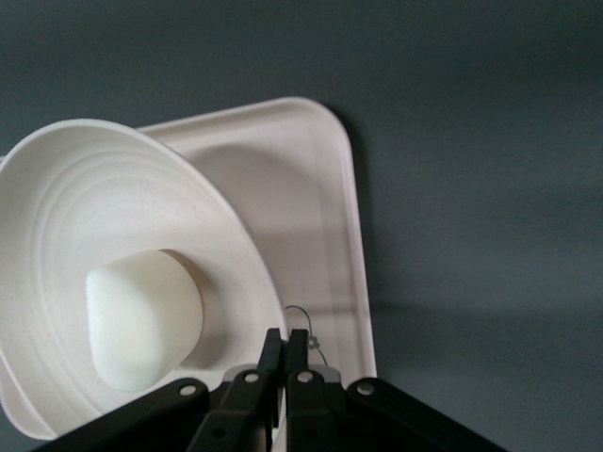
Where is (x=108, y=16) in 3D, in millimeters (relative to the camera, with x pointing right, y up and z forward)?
(-131, 142, 242)

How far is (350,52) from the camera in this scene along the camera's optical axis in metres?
0.206

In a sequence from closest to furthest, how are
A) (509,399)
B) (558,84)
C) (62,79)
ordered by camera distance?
1. (558,84)
2. (509,399)
3. (62,79)

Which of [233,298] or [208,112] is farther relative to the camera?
[208,112]

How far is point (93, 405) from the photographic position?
0.706 ft

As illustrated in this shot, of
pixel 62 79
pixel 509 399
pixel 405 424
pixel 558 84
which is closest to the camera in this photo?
pixel 405 424

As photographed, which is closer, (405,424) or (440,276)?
(405,424)

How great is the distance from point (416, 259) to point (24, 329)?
228mm

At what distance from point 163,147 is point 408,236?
13.7 cm

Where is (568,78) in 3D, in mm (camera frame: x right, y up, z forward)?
(132, 74, 180)

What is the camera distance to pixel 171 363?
0.550 feet

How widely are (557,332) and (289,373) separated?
158mm

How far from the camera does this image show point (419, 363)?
21.6 cm

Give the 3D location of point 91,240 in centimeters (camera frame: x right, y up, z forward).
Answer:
(-11.7, -0.7, 20.0)

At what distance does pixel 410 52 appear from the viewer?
19.8 centimetres

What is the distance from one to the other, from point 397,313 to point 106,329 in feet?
0.501

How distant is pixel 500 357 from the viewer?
8.01 inches

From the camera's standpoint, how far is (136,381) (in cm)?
16.0

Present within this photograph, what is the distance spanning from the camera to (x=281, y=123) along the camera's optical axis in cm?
21.7

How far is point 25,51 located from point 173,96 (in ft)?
0.417

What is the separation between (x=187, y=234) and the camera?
0.622 feet

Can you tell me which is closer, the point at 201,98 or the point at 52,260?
the point at 52,260

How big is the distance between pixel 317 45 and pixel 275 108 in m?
0.043
